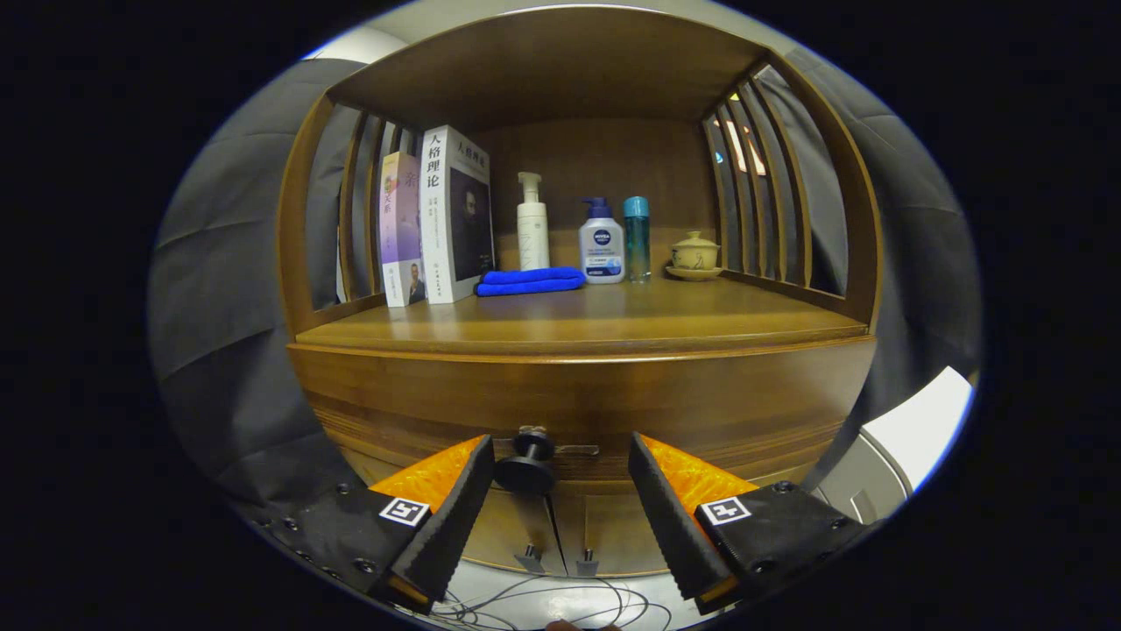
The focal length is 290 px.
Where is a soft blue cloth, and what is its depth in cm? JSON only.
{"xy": [554, 279], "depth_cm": 34.5}
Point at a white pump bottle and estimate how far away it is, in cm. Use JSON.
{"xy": [531, 209], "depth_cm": 37.4}
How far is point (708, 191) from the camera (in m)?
0.419
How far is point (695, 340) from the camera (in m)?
0.157
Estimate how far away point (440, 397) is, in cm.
17.2
